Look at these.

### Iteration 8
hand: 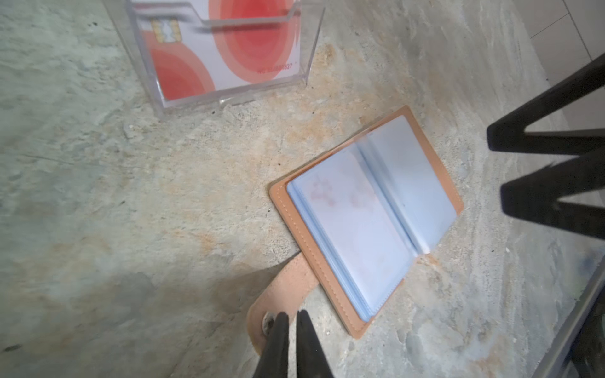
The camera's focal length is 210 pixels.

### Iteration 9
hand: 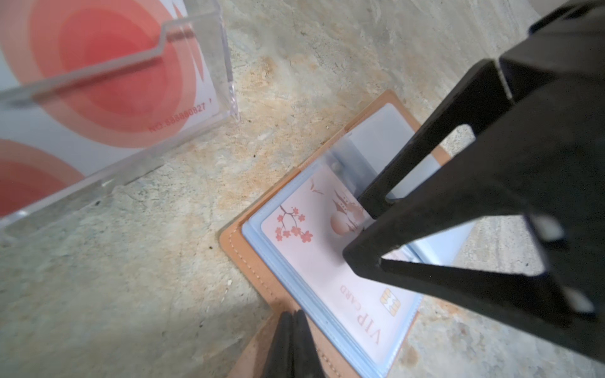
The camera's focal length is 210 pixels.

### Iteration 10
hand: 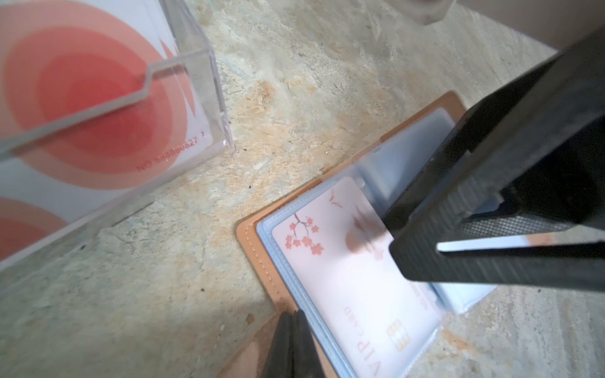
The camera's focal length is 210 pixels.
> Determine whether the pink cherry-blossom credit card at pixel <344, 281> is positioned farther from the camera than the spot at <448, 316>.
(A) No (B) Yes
(A) No
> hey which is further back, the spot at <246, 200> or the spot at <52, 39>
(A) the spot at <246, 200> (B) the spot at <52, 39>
(A) the spot at <246, 200>
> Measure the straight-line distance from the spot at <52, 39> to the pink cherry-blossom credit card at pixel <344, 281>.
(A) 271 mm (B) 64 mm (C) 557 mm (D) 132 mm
(D) 132 mm
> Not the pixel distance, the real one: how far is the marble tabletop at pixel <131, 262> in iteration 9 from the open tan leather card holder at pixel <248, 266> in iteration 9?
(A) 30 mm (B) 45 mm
(B) 45 mm
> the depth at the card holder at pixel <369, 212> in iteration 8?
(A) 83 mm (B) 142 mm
(B) 142 mm
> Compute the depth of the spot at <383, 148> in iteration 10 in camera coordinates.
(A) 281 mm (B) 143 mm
(B) 143 mm
